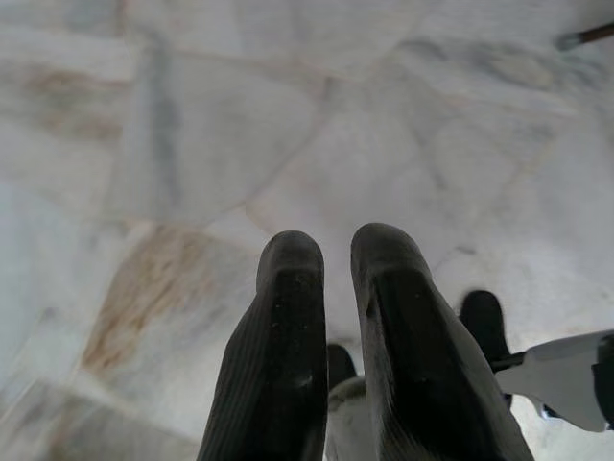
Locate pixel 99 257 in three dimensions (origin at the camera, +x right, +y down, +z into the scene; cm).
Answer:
(-35.8, 4.7, 65.8)

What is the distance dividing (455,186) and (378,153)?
143 mm

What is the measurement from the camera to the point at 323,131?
0.679 meters

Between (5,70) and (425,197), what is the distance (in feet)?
2.935

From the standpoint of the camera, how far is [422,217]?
662 mm

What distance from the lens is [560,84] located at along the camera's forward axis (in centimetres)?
70.7

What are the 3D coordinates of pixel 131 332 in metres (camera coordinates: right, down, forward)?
(-0.297, 0.170, 0.645)

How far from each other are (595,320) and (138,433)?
779mm

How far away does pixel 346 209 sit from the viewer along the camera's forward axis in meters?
0.662

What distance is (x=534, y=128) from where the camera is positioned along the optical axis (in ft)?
2.248

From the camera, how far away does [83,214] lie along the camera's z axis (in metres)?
0.668

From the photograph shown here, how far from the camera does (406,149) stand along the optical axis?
0.673 m

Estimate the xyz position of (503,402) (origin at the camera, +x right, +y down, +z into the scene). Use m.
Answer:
(0.035, 0.032, 0.071)

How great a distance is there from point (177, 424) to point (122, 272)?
265mm

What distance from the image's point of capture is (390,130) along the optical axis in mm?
678

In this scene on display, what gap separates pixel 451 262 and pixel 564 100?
1.194 feet

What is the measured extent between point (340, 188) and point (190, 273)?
289 millimetres

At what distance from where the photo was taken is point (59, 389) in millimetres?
639
